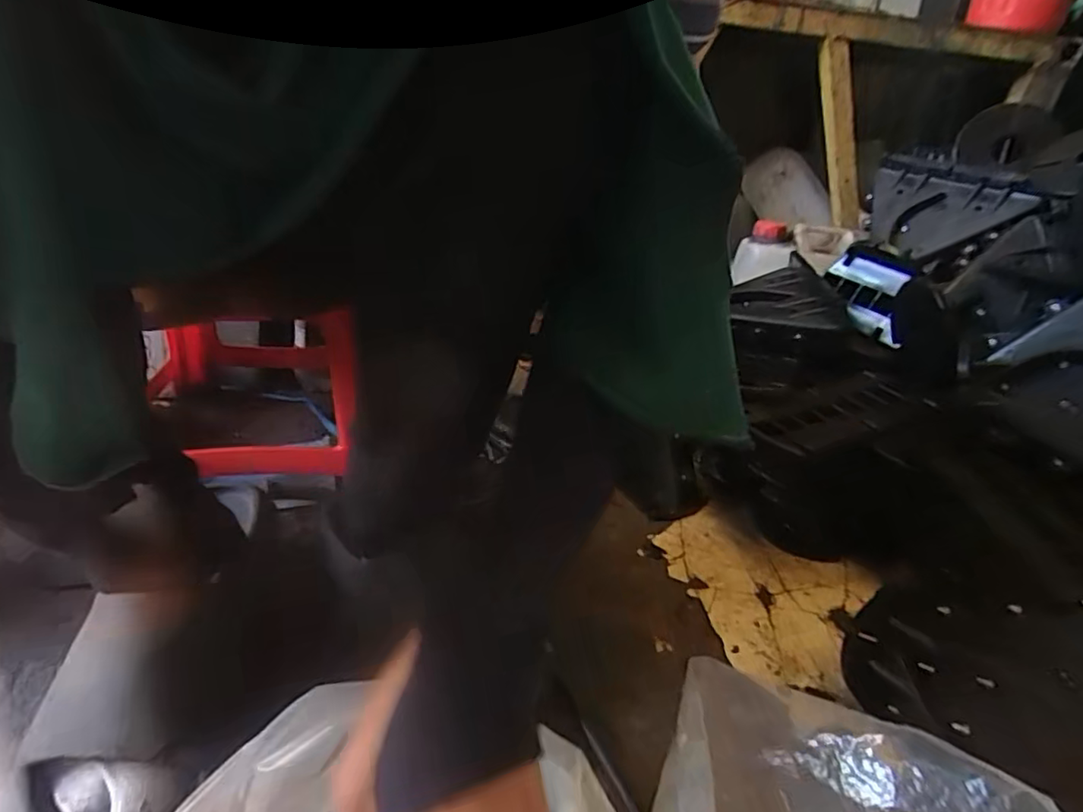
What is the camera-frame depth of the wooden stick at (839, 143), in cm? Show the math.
Opposite edges: (833, 35), (844, 227)
True size parallel to the image plane ≈ 28.7 cm
Apparent size = √((844 - 833)² + (227 - 35)²) = 192 px
Focal length ≈ 590 px
Depth = focal length · true size / apparent size = 590 · 28.7 / 192 = 88.2 cm
